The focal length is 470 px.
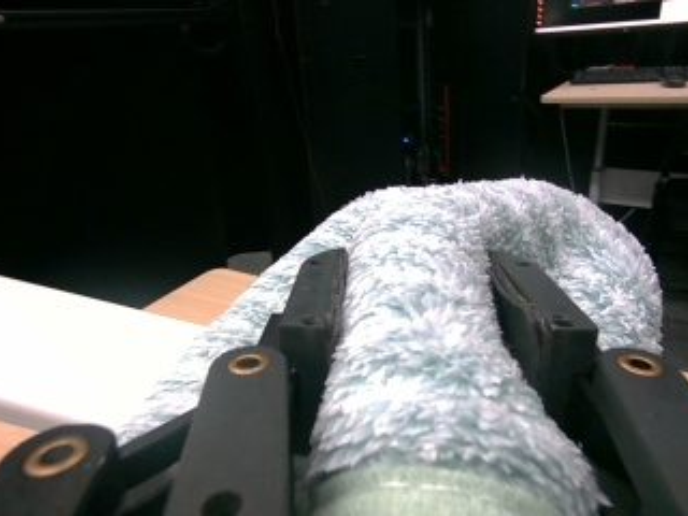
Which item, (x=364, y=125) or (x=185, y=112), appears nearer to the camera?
(x=185, y=112)

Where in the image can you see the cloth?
[435,355]

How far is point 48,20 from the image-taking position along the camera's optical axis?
1.16 meters

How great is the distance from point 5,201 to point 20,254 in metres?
0.14

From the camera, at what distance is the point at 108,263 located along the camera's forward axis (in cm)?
142.6

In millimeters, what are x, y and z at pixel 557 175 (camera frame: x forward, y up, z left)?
(1939, 354, -916)

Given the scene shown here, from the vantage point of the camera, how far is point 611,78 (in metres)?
1.55

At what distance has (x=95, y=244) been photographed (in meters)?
1.38

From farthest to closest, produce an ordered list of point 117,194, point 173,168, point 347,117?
point 347,117 > point 173,168 > point 117,194

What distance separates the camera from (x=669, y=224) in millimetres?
1219

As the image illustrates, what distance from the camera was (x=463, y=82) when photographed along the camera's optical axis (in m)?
2.13

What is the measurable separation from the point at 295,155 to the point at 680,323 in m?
1.48

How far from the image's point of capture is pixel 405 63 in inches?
85.34

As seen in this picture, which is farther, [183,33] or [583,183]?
[583,183]

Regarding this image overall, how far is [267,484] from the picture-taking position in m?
0.05

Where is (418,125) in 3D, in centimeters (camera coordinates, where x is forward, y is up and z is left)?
(224.5, 64.1, -36.2)

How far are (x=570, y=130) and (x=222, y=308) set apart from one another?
1695 mm

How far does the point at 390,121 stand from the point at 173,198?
0.86 m
